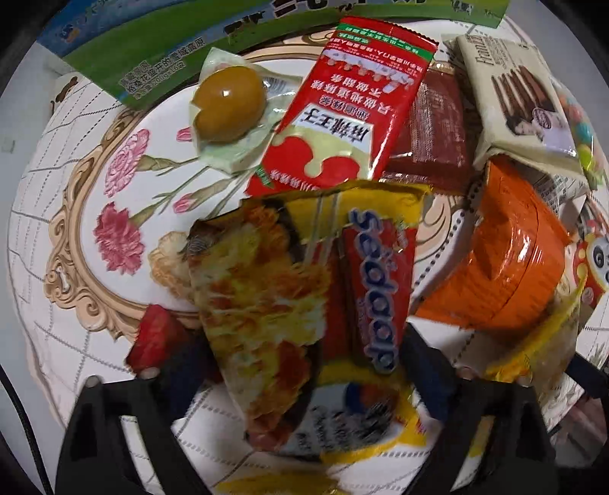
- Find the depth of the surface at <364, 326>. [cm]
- 7.8 cm.
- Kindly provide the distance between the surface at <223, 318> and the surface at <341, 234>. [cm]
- 5.4 cm.
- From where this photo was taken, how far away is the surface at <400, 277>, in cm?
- 7.7 cm.
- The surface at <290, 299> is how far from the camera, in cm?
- 8.0 cm.
